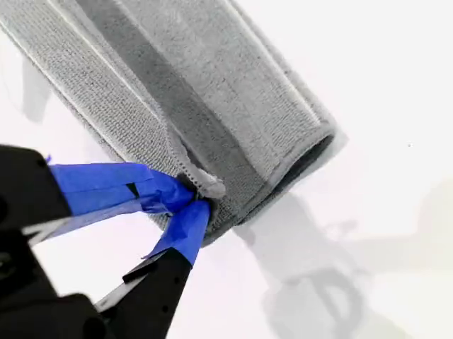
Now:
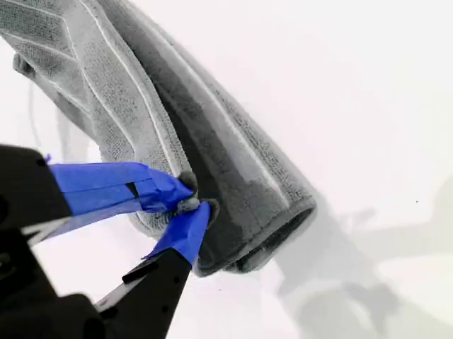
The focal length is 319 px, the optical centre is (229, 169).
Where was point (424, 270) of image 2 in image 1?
[402, 219]
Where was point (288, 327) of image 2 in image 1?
[252, 271]
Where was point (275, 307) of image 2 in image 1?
[242, 250]
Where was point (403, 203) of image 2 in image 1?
[392, 145]
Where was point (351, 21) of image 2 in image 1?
out of view
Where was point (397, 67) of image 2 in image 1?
out of view
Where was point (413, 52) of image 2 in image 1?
out of view
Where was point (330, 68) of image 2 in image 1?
out of view
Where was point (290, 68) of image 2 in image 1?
out of view
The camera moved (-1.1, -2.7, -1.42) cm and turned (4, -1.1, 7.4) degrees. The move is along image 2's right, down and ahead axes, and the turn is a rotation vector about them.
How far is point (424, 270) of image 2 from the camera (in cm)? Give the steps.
Match in image 1: (402, 219)
Lens distortion: small
With the camera's turn undone = (402, 219) rotated by (-4, 1.1, -7.4) degrees = (419, 219)
Parallax in y = 219 - 270 = -51 px
Pixels from centre = 219 - 169 = 50 px
Depth = (focal length × move down - pixels from centre × move ahead) / parallax = (319 × (-2.7) - 50 × (-1.42)) / (-51) = (-861.3 - (-71)) / (-51) = -790.3 / (-51) = 15.5 cm
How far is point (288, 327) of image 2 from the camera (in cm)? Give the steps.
Match in image 1: (252, 271)
Lens distortion: small
With the camera's turn undone = (252, 271) rotated by (-4, 1.1, -7.4) degrees = (274, 292)
Parallax in y = 292 - 327 = -35 px
Pixels from centre = 292 - 169 = 123 px
Depth = (focal length × move down - pixels from centre × move ahead) / parallax = (319 × (-2.7) - 123 × (-1.42)) / (-35) = (-861.3 - (-174.66)) / (-35) = -686.64 / (-35) = 19.6 cm
